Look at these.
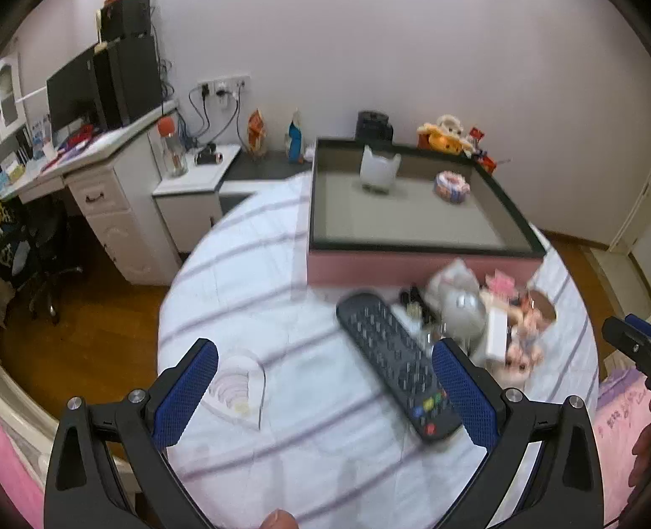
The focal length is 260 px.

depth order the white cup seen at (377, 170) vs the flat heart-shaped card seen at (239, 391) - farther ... the white cup
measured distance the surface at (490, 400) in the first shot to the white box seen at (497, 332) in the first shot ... 163 mm
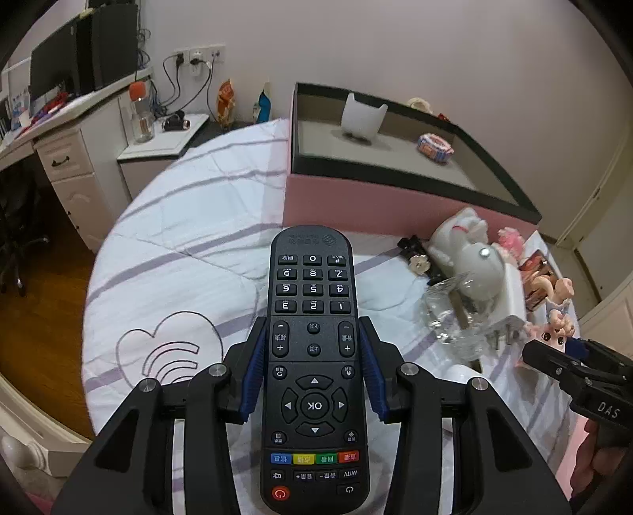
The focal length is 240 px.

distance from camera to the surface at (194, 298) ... 130 mm
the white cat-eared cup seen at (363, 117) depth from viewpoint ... 264 mm
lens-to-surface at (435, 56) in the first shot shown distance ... 766 mm
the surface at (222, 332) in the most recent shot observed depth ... 121 mm
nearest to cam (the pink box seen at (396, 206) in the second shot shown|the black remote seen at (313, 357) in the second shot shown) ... the black remote
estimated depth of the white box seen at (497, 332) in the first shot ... 188 mm
